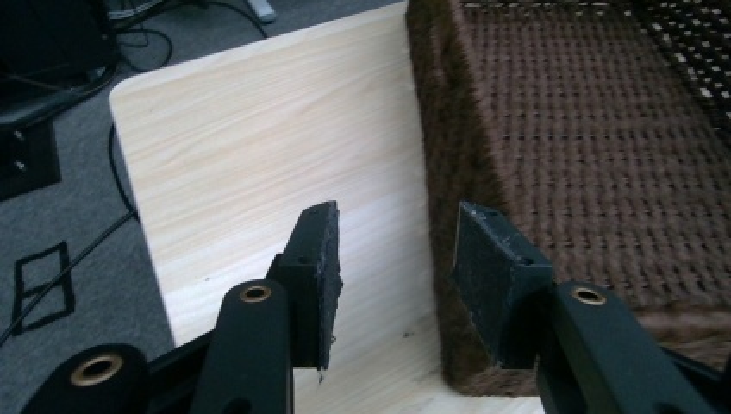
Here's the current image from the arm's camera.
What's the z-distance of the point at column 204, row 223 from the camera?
0.259 meters
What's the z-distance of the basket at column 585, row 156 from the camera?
0.292 meters
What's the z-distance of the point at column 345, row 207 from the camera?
0.268 meters
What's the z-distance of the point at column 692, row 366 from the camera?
0.059 meters
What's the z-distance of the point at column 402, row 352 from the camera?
0.216 meters
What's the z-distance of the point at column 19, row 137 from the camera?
1.269 meters
